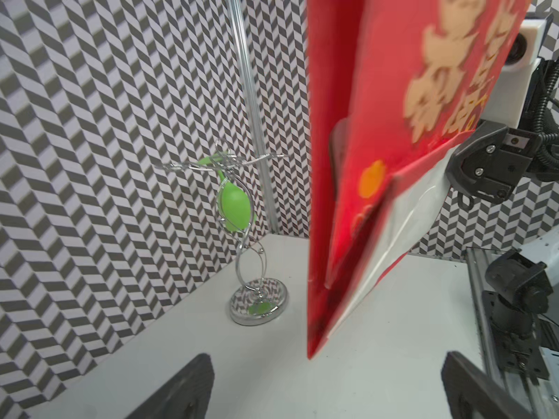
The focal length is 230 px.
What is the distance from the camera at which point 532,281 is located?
1.024 feet

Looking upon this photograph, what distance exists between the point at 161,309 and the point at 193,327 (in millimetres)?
134

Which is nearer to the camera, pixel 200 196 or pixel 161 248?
pixel 161 248

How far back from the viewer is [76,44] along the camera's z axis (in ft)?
1.679

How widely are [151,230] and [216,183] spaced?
23.3 cm

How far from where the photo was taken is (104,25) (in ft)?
1.780

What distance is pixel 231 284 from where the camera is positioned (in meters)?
0.692

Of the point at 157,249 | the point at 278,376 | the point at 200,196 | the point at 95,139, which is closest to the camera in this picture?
the point at 278,376

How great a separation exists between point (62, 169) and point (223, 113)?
42.1 centimetres

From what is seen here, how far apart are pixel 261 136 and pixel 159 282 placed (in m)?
0.559

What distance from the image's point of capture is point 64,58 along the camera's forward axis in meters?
0.498

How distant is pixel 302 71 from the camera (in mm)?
749

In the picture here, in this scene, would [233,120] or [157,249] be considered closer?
[157,249]

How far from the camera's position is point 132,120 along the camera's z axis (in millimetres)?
586

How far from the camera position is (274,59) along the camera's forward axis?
2.569 feet

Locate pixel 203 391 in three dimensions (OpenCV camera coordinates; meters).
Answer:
(-0.028, 0.065, 0.091)

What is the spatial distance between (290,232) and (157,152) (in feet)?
1.786

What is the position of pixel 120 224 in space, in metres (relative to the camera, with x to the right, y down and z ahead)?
(-0.339, 0.035, 0.573)

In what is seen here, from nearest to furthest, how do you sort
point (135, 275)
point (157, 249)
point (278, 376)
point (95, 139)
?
point (278, 376) < point (95, 139) < point (135, 275) < point (157, 249)

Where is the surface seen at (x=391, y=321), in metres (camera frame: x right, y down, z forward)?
(0.242, 0.227, 0.463)

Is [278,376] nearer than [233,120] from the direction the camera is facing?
Yes

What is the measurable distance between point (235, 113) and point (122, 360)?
688 millimetres

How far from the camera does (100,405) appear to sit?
1.462 ft
